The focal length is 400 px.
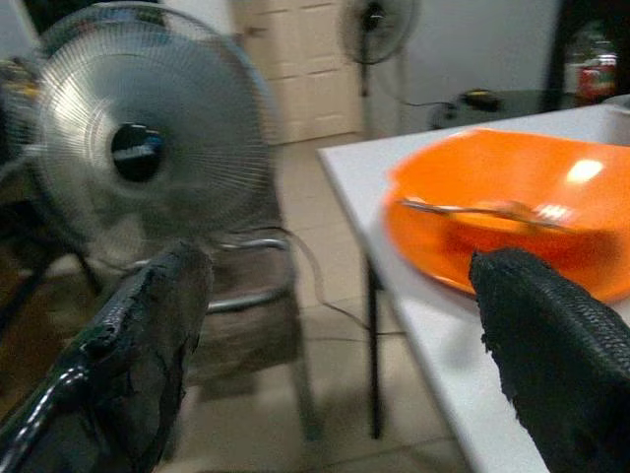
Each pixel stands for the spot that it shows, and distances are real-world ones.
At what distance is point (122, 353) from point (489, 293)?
0.238ft

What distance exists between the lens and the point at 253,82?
0.632 m

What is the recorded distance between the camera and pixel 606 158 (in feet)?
1.046

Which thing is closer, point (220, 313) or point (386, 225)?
point (386, 225)

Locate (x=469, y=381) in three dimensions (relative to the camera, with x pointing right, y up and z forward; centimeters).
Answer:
(9.0, -8.7, 23.1)

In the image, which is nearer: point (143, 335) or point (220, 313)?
point (143, 335)

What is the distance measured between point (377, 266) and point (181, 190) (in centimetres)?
42.6

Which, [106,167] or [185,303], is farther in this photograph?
[106,167]

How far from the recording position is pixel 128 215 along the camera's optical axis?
0.656 metres

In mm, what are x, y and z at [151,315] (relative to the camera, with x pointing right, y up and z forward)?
(-29, -15, 70)

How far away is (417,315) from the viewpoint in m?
0.282

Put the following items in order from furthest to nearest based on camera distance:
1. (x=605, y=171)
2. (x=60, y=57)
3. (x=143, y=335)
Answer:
1. (x=60, y=57)
2. (x=605, y=171)
3. (x=143, y=335)

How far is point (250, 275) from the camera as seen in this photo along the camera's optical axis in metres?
0.801

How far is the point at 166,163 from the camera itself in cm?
62.7

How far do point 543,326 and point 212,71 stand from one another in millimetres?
637

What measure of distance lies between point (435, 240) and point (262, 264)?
538 millimetres

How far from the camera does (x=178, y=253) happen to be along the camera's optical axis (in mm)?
85

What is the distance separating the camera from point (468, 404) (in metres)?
0.219

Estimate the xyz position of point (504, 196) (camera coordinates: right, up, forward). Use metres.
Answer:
(0.169, 0.032, 0.353)

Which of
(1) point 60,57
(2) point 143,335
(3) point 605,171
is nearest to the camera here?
(2) point 143,335

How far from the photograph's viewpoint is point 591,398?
0.061 meters

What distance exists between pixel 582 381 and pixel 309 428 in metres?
0.920

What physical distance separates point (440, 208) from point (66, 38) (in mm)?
616
